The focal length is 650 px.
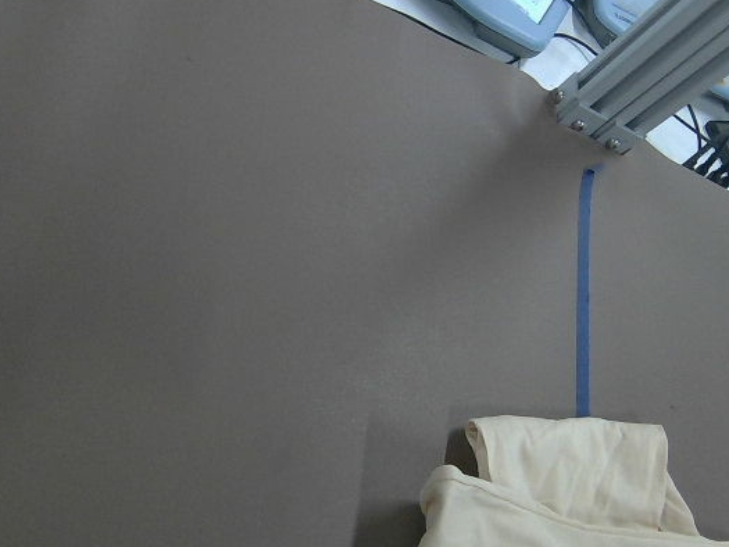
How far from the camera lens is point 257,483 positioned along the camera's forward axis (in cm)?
28.5

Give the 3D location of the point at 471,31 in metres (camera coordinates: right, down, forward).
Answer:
(0.105, -0.239, 0.642)

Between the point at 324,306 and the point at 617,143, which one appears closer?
the point at 324,306

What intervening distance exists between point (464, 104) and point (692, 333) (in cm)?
22.3

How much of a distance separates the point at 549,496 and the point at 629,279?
0.578 ft

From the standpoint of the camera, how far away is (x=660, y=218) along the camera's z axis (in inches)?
19.04

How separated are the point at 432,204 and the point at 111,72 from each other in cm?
19.2

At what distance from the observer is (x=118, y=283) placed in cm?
29.3

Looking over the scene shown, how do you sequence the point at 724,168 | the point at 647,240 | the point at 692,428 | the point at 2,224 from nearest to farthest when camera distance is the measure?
the point at 2,224
the point at 692,428
the point at 647,240
the point at 724,168

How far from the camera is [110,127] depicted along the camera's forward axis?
322 millimetres

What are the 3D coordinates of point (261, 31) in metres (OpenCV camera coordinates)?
(-0.061, -0.145, 0.388)

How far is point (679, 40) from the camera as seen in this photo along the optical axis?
40.2 centimetres

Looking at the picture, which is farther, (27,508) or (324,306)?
(324,306)

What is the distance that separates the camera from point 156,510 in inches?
10.35

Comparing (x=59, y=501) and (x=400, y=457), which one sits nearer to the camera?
(x=59, y=501)

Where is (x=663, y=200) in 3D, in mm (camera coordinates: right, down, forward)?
(226, -55, 494)

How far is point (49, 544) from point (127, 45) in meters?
0.247

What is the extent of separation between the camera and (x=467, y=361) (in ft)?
1.180

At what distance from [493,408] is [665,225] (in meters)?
0.227

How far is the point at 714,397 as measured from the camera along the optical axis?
1.426ft

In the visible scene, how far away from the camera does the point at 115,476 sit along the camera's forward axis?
0.262 m

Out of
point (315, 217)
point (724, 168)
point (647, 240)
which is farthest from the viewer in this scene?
point (724, 168)

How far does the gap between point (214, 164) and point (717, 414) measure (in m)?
0.359
